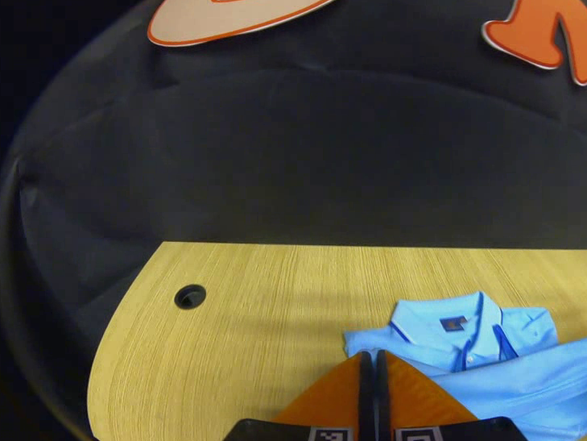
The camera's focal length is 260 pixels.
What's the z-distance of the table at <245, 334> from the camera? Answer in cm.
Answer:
30.0cm.
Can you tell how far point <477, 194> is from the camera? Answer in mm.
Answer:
303mm.
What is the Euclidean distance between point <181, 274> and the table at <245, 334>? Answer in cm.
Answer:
18.5cm.
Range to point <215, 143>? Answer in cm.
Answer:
31.8cm.
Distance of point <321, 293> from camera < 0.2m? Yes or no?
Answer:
No.
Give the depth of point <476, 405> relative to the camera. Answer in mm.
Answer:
129mm.
